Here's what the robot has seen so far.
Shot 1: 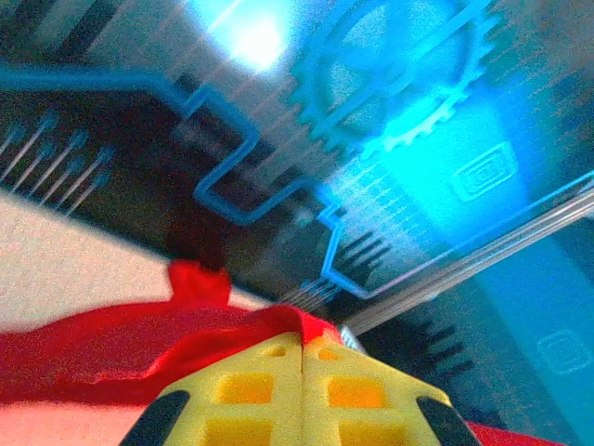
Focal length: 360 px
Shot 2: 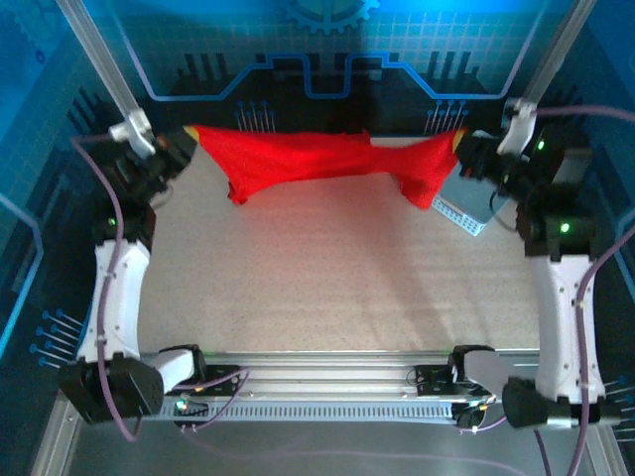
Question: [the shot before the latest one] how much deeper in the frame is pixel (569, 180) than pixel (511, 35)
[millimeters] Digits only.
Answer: 283

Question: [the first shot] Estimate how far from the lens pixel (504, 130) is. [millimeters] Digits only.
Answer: 627

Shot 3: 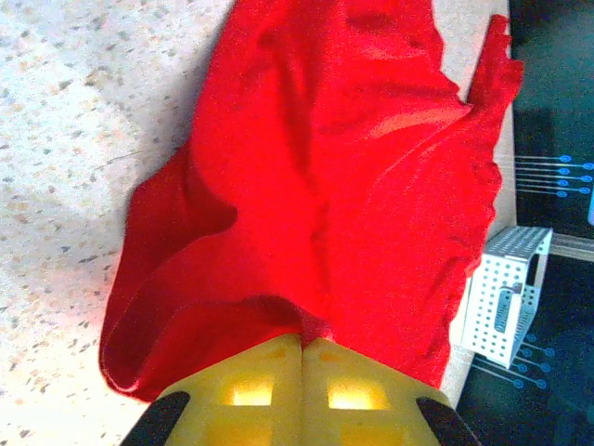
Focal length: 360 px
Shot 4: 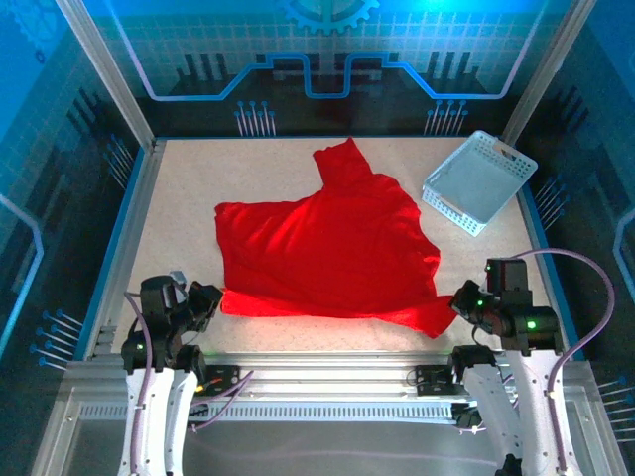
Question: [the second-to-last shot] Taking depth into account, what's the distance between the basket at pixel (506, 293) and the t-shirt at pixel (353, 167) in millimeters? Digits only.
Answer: 490

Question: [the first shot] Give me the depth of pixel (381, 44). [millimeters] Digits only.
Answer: 464

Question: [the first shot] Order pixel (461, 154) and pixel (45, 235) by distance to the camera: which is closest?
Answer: pixel (45, 235)

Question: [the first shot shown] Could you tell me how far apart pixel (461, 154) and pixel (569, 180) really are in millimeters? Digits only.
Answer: 325

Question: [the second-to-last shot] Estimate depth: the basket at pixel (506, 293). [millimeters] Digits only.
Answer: 606

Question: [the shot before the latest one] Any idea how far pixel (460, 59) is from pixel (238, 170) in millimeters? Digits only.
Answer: 359

